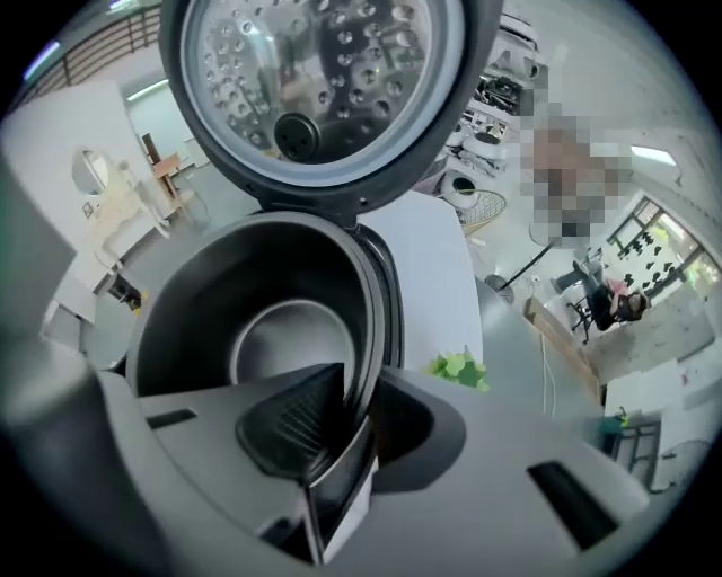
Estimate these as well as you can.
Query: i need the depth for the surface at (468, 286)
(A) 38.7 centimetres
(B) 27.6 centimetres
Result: A
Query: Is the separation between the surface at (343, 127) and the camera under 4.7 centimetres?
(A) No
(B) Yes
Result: A
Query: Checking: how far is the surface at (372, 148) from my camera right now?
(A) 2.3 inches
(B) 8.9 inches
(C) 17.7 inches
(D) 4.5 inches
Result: D
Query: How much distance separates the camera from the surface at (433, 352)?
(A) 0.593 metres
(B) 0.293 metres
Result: B
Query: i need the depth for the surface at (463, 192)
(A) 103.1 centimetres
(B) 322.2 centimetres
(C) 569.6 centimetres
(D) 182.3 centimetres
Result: A
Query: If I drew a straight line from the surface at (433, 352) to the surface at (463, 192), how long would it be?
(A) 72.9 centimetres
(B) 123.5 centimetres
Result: B
